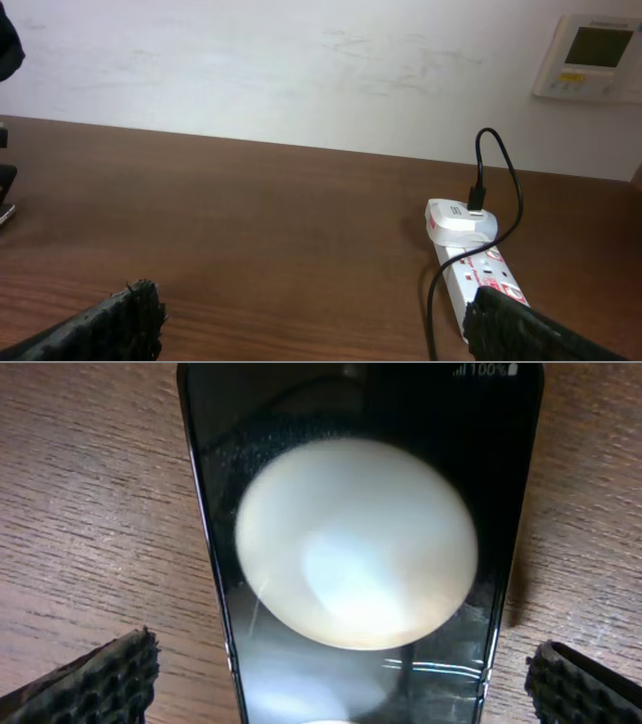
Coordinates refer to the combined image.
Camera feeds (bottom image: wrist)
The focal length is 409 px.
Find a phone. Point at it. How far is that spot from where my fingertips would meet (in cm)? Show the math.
Where the fingertips would meet: at (348, 660), depth ≈ 9.5 cm
Phone: at (357, 541), depth ≈ 8.9 cm
Forward = object depth - fingertip depth = 8.9 - 9.5 = -0.6 cm
Right of the fingertips ≈ 0.2 cm
Down from the fingertips ≈ -2.8 cm
Straight-line distance = sqrt(forward^2 + right^2 + down^2) = sqrt((-0.6)^2 + 0.2^2 + (-2.8)^2) = 2.9 cm
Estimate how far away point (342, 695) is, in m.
0.117
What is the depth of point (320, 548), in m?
0.091
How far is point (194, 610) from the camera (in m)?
0.121
